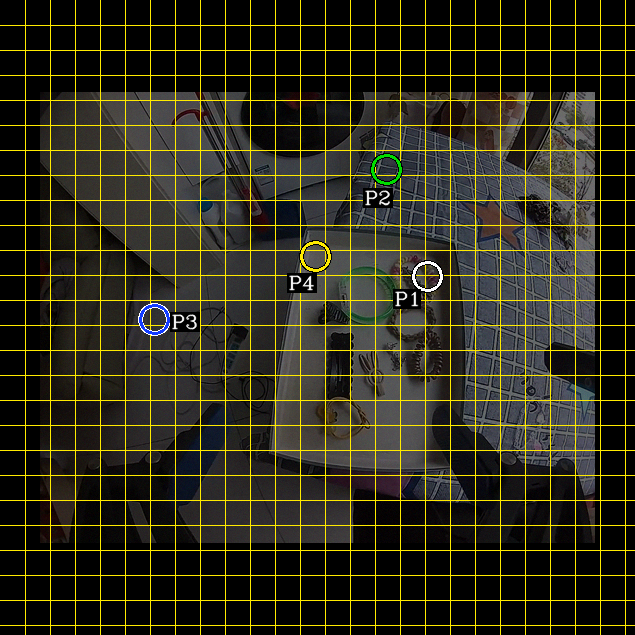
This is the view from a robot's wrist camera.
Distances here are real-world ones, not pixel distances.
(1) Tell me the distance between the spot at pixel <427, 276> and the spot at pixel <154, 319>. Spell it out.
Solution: one hundred twenty-two centimetres
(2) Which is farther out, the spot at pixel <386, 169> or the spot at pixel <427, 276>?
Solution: the spot at pixel <386, 169>
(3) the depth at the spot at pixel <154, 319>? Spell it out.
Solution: one hundred four centimetres
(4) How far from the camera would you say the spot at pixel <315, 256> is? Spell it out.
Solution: thirty-five centimetres
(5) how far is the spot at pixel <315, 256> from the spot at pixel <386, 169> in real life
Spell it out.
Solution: twenty-six centimetres
